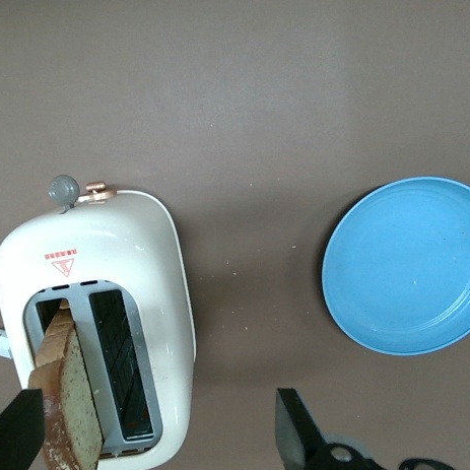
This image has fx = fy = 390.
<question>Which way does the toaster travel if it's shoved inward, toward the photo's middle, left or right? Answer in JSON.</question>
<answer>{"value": "right"}</answer>
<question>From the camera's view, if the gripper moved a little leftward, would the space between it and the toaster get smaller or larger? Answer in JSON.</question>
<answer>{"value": "smaller"}</answer>
